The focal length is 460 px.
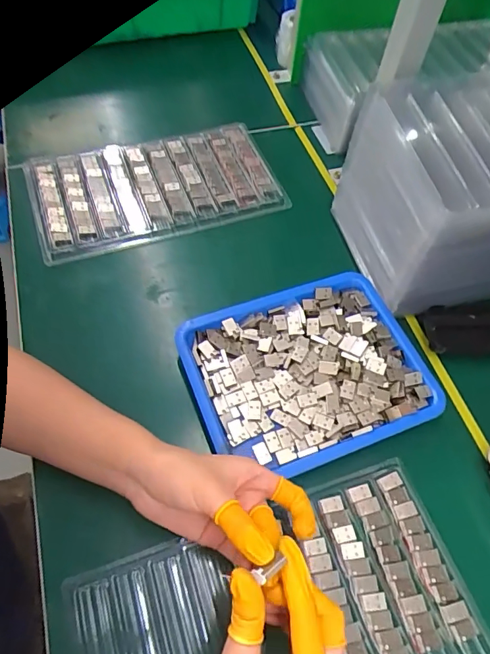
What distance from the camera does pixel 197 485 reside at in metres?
0.32

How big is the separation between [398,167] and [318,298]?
6.94 inches

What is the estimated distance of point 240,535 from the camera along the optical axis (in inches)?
11.24

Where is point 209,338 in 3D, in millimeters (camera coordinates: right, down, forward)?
(-35, 11, 455)

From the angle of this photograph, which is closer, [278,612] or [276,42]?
[278,612]

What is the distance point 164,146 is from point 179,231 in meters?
0.15

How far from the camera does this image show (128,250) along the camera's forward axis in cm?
53.2

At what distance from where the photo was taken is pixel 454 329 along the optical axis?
0.50 meters

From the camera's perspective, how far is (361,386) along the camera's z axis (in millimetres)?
430

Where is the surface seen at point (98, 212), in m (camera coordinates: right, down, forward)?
(-0.176, -0.138, 0.557)

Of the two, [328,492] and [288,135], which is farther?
[288,135]

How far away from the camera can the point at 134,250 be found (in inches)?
21.02

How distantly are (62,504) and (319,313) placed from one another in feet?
0.97

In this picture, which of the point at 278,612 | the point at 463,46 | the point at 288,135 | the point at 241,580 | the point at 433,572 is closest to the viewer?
the point at 241,580

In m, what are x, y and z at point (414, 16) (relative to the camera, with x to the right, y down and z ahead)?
(0.153, -0.280, 0.418)

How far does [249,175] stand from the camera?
0.61 meters

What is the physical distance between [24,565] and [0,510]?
0.217ft

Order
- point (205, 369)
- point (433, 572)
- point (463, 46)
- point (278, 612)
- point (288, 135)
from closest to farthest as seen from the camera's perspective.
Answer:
1. point (278, 612)
2. point (433, 572)
3. point (205, 369)
4. point (288, 135)
5. point (463, 46)

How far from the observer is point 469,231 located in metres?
0.40

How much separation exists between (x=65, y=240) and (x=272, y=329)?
0.26 m

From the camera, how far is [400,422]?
0.42m

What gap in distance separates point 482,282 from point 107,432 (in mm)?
394
